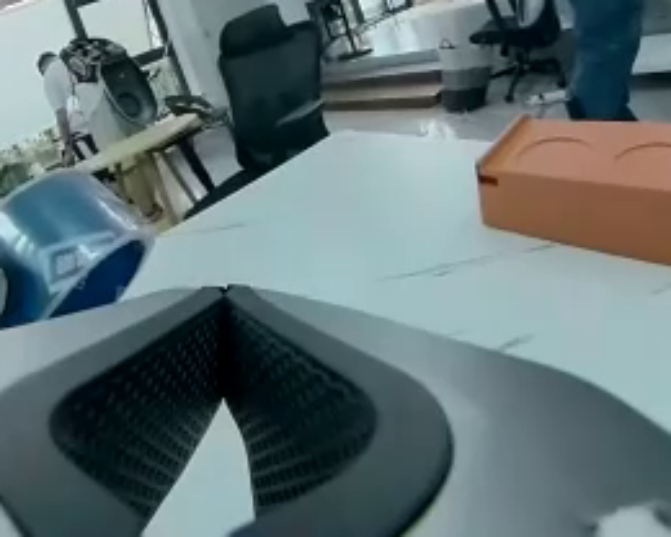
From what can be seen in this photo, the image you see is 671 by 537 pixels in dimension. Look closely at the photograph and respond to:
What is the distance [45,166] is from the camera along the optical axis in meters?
2.876

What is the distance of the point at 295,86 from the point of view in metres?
1.377

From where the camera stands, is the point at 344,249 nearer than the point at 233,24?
Yes

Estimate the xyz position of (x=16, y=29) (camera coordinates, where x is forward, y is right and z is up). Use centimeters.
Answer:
(221.0, -279.0, 188.6)

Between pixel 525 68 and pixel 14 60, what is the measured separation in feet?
13.926

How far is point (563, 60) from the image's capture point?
2469 mm

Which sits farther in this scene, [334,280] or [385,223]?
[385,223]

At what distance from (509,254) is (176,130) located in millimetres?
1323

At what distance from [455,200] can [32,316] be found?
0.490m

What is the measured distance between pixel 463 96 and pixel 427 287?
246.4 centimetres

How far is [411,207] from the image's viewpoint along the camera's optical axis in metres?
0.537

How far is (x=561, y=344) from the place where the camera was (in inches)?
12.75

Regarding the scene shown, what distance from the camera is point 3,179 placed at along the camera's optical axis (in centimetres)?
261.4

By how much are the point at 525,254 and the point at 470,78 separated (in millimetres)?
2442

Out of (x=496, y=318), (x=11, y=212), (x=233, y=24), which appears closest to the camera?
(x=11, y=212)

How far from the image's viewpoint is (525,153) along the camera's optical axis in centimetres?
41.6

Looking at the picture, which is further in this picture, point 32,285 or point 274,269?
point 274,269

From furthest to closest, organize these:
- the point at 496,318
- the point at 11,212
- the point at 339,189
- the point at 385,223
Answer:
the point at 339,189 → the point at 385,223 → the point at 496,318 → the point at 11,212

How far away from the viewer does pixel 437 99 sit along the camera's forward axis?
2.698 m

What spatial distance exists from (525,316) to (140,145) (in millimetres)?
1452

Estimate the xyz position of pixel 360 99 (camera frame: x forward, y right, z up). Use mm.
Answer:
(3247, 264, 1436)

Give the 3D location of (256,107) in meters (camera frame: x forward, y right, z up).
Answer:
(1.472, -0.307, 0.641)

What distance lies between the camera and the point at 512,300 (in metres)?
0.374
